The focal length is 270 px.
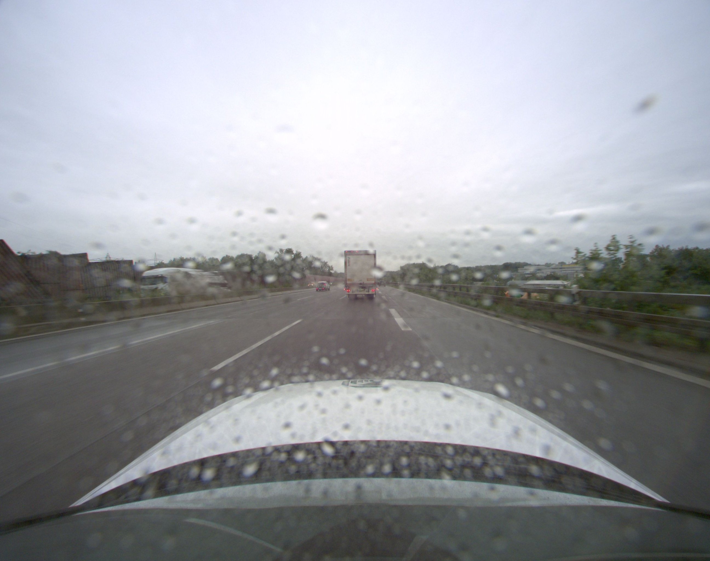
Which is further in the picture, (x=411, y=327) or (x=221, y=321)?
(x=221, y=321)

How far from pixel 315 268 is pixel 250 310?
697 centimetres

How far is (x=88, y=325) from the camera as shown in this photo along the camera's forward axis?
10127mm

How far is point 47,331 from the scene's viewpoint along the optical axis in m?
8.89

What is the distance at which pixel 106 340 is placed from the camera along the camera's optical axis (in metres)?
7.40

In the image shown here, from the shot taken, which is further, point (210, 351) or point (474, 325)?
point (474, 325)

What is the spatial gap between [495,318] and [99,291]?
41.9 meters

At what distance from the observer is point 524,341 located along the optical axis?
6476mm

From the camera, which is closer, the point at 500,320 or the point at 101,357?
the point at 101,357

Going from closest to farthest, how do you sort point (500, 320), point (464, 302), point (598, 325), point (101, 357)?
point (101, 357), point (598, 325), point (500, 320), point (464, 302)

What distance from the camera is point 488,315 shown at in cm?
1109

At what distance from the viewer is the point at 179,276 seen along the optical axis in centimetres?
3216

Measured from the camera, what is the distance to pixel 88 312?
1038 cm

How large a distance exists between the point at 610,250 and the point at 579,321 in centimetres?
655

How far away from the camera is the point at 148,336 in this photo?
7.75m

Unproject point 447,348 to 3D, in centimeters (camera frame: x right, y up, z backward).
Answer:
(197, -153, -595)

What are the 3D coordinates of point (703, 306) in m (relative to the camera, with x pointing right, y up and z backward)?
(6.44, -0.51, -4.98)

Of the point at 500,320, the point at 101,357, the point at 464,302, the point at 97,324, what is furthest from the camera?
the point at 464,302

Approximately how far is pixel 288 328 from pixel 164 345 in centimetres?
323

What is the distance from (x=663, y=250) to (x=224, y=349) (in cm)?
5621

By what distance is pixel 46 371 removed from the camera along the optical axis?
15.5ft

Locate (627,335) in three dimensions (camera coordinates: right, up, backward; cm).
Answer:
(610, -128, -605)

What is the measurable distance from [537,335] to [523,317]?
2.99 m
